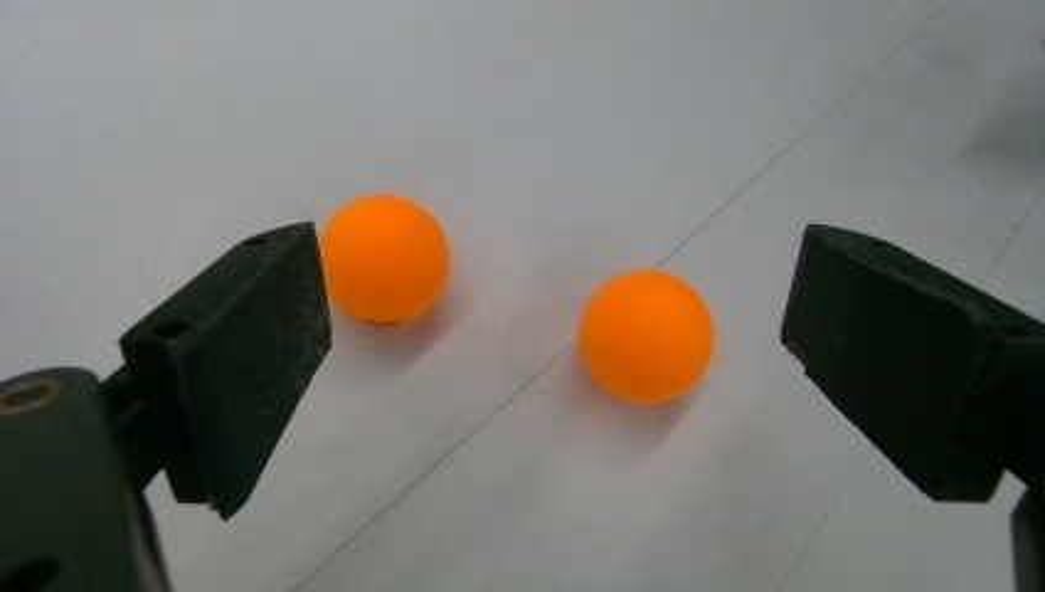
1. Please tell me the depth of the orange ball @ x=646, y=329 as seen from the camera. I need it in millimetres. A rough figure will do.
Roughly 146 millimeters.
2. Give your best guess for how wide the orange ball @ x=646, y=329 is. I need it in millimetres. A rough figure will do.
Looks like 38 millimeters.
